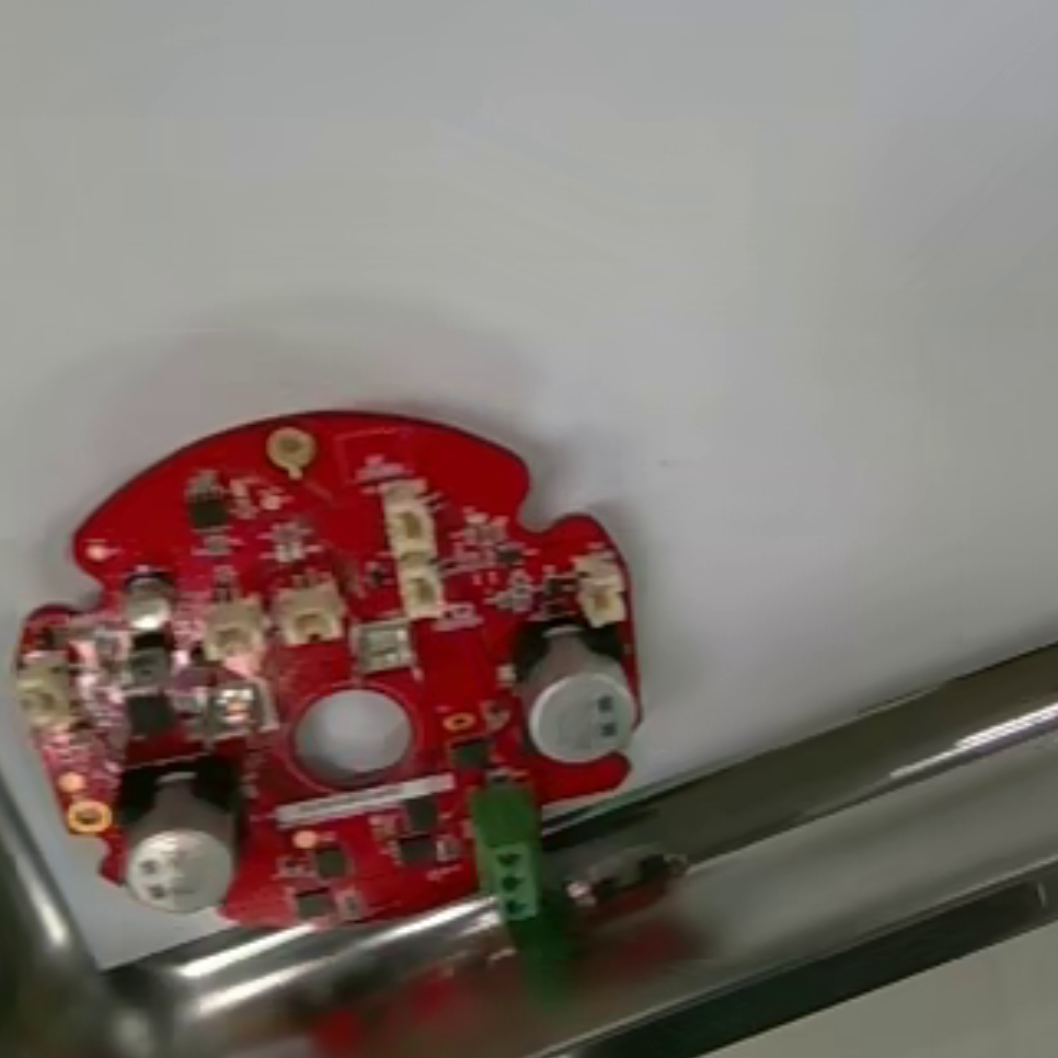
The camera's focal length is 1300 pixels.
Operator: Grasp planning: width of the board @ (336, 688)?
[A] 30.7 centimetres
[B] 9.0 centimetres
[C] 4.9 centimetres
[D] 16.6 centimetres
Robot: [B]
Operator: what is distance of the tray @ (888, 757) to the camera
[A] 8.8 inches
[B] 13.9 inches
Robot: [A]
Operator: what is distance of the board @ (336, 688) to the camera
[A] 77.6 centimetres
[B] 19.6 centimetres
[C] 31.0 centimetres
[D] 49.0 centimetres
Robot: [B]
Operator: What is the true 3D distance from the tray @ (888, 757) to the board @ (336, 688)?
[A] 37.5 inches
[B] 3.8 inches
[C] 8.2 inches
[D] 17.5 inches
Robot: [B]
